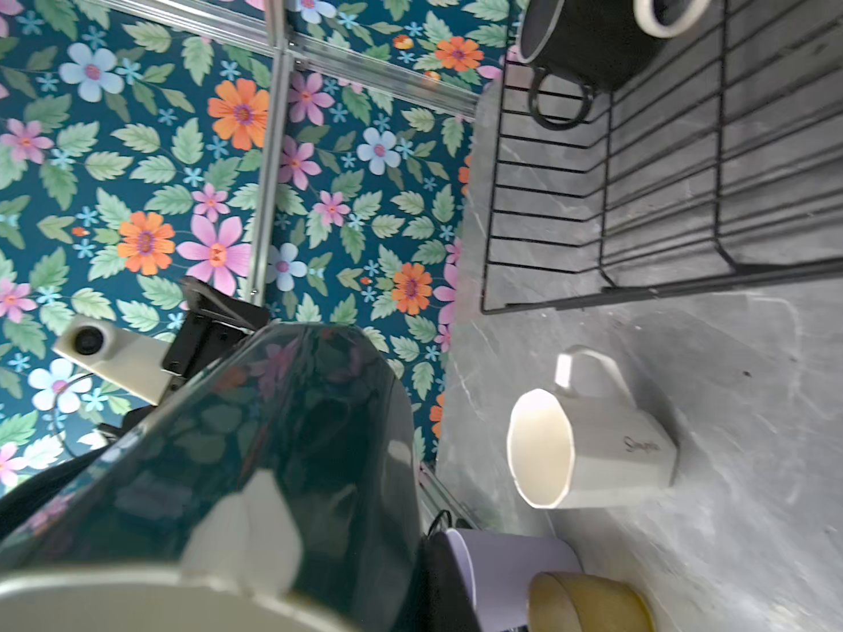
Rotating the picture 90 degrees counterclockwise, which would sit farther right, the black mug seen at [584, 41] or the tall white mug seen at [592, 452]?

the tall white mug

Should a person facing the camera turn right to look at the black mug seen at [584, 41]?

no

